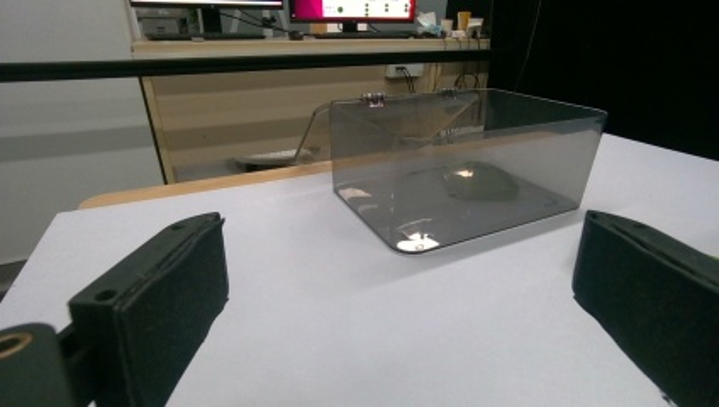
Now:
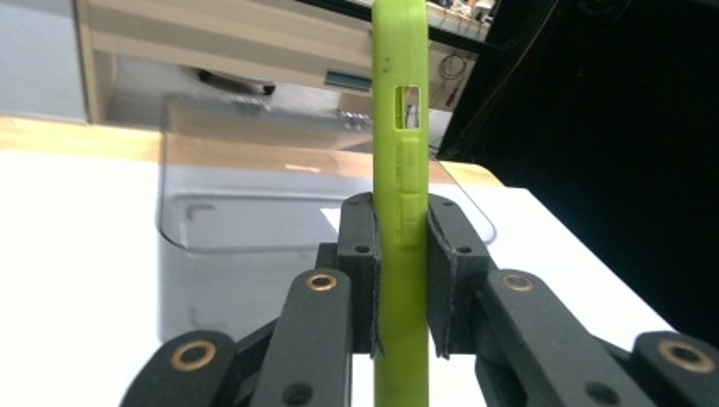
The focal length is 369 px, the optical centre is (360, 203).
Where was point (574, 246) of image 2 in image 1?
[663, 151]
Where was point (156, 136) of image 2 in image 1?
[289, 169]
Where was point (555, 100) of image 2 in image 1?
[573, 76]
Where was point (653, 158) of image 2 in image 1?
[696, 85]
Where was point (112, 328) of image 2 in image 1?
[357, 252]
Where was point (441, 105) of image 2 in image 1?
[468, 121]
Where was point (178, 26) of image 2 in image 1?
[232, 125]
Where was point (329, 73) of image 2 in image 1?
hidden
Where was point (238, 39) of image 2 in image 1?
[281, 121]
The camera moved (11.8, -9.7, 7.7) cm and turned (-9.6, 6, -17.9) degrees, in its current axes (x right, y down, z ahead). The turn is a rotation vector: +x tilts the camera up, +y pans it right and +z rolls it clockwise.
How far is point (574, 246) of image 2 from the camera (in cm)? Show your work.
In image 1: (663, 151)
Lens distortion: small
Without the rotation = (663, 151) rotated by (9.6, -6, 17.9) degrees = (618, 179)
Parallax in y = 179 - 246 = -67 px
Pixels from centre = 179 - 203 = -24 px
Depth = (focal length · move down - pixels from centre · move ahead) / parallax = (369 · (-9.7) - (-24) · 7.7) / (-67) = (-3579.3 - (-184.8)) / (-67) = -3394.5 / (-67) = 50.7 cm
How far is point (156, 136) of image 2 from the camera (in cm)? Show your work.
In image 1: (289, 169)
Lens distortion: small
Without the rotation = (289, 169) rotated by (9.6, -6, 17.9) degrees = (270, 76)
Parallax in x = 270 - 156 = 114 px
Pixels from centre = 270 - 360 = -90 px
Depth = (focal length · move right - pixels from centre · move ahead) / parallax = (369 · 11.8 - (-90) · 7.7) / 114 = (4354.2 - (-693)) / 114 = 5047.2 / 114 = 44.3 cm
